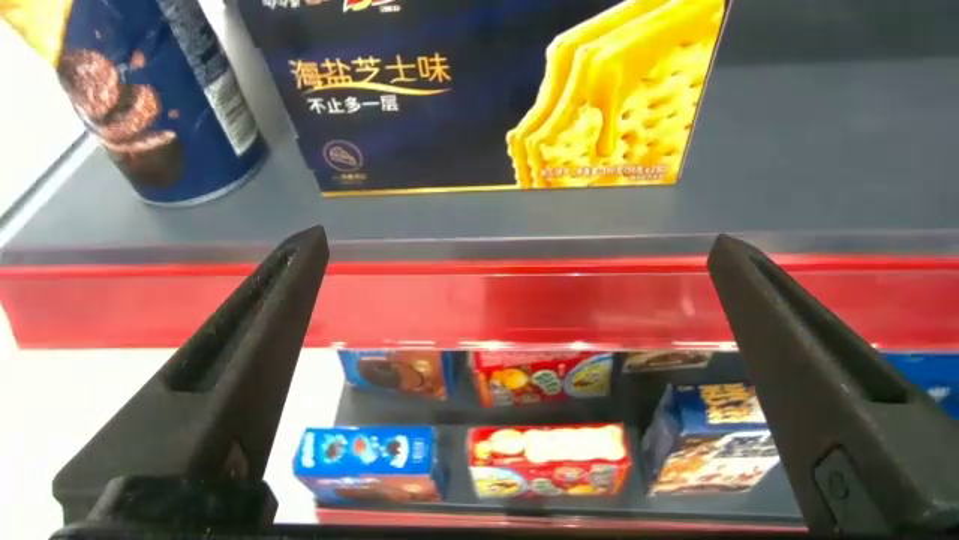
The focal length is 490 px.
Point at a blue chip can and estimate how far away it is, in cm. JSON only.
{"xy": [144, 72], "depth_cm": 18.3}
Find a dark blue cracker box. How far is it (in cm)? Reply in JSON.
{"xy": [708, 447], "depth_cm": 40.3}
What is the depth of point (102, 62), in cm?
17.6
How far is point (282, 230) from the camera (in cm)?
20.8
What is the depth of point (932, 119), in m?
0.229
